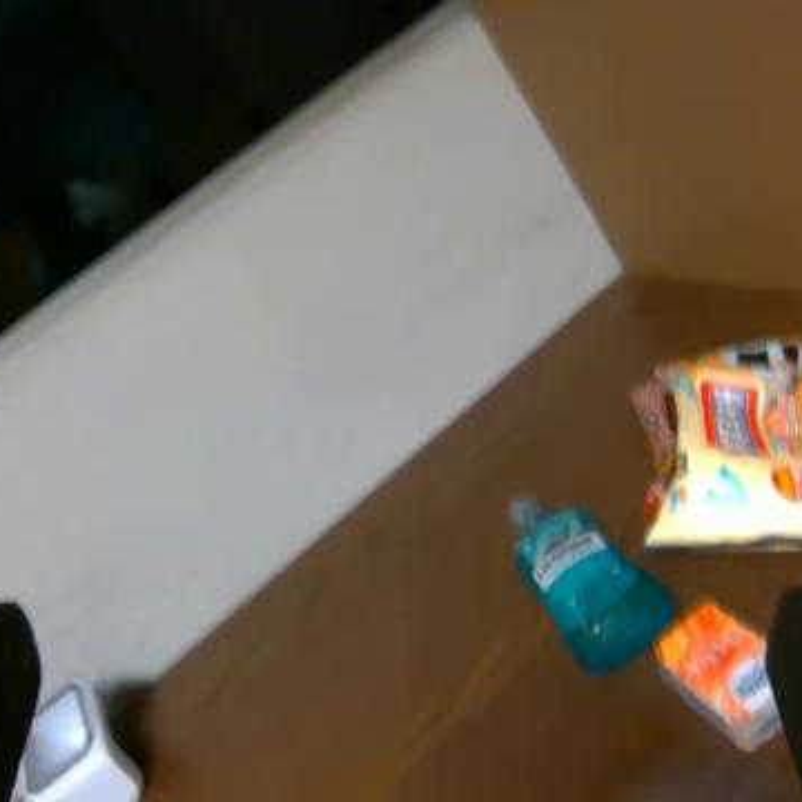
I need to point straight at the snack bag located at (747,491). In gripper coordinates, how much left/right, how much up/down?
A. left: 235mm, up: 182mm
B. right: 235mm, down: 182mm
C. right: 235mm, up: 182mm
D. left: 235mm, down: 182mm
B

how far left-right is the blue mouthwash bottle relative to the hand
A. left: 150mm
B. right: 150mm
B

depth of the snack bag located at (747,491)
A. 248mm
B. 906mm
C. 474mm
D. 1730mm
C

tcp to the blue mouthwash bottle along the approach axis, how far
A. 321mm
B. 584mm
A

